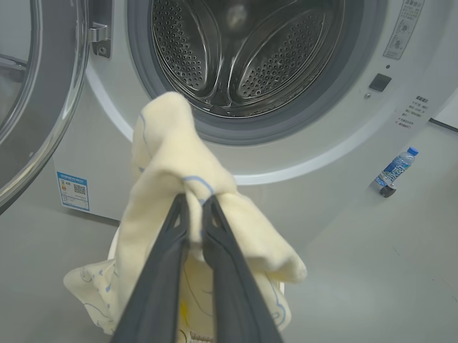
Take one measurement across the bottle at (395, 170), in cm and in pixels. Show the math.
Physical size ≈ 22.3 cm
Opposite edges: (381, 186), (416, 149)
Size in the image = sqrt((416 - 381)^2 + (186 - 149)^2) = 51 px
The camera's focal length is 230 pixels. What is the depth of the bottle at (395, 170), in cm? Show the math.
Distance = focal length * physical size / size in the image = 230 * 22.3 / 51 = 100.6 cm
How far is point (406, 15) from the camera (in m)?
0.271
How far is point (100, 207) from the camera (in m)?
0.537
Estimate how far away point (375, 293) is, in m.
0.621
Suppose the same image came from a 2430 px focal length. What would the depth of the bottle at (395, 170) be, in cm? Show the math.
Distance = focal length * physical size / size in the image = 2430 * 22.3 / 51 = 1062.5 cm
